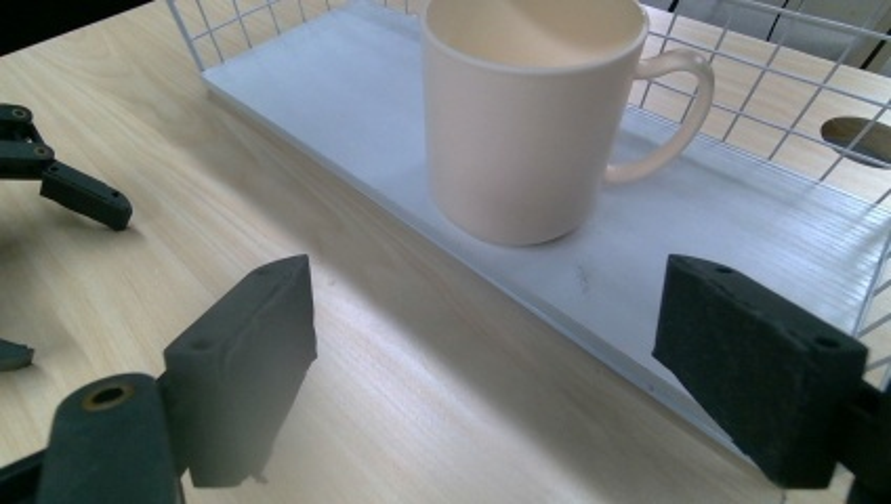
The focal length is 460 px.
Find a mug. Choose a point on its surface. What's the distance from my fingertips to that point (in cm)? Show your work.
Where the fingertips would meet: pixel (480, 278), depth ≈ 11.2 cm
Mug: pixel (530, 116), depth ≈ 15.3 cm
Forward = object depth - fingertip depth = 15.3 - 11.2 = 4.1 cm
Right of the fingertips ≈ 2.0 cm
Down from the fingertips ≈ -5.2 cm
Straight-line distance = sqrt(forward^2 + right^2 + down^2) = sqrt(4.1^2 + 2.0^2 + (-5.2)^2) = 6.9 cm
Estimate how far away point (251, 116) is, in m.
0.31
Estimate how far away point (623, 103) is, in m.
0.17
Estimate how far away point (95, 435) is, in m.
0.05
